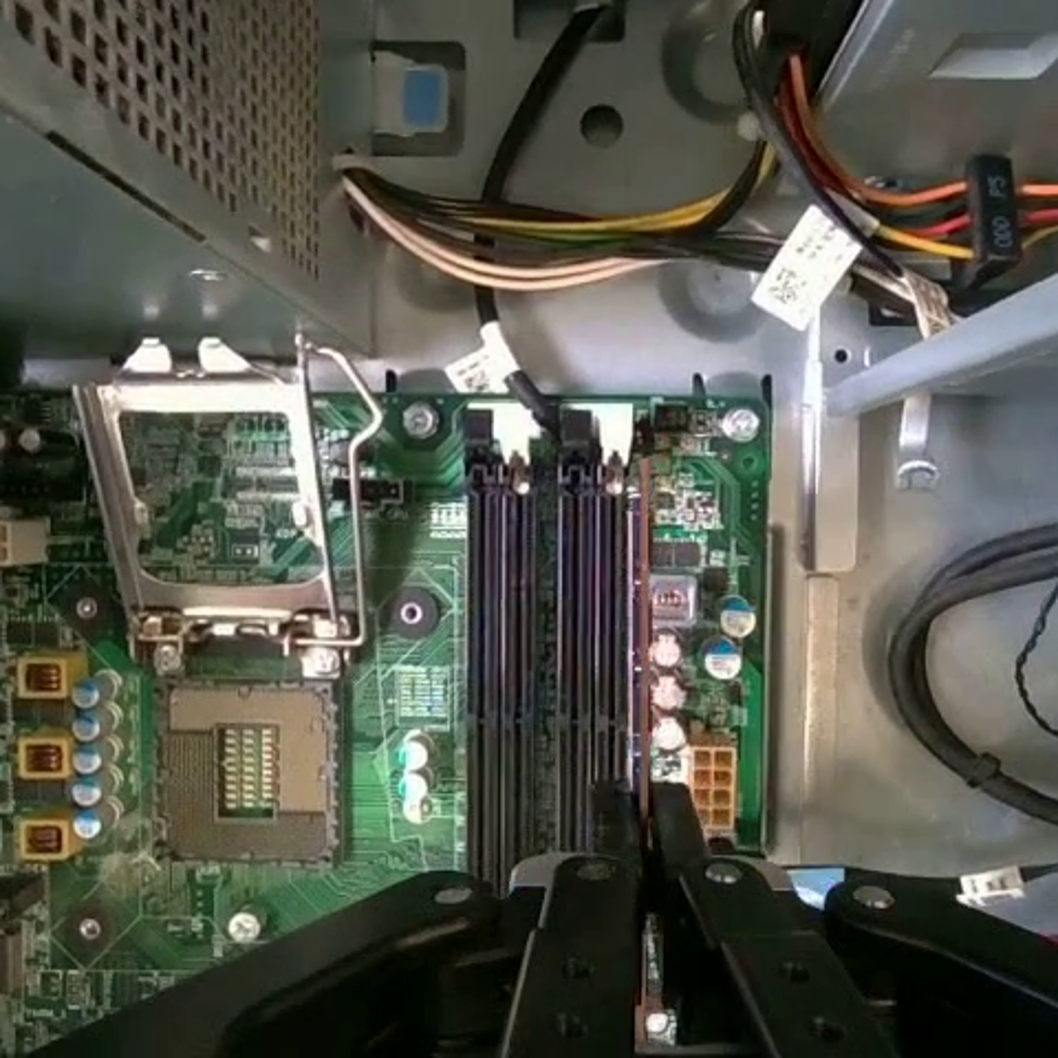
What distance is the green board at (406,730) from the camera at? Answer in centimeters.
20.0 cm.

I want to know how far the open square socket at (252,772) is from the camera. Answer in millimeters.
199 mm.

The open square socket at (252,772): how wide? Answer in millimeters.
41 mm.

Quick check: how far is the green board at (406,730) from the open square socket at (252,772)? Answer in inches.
1.5 in.

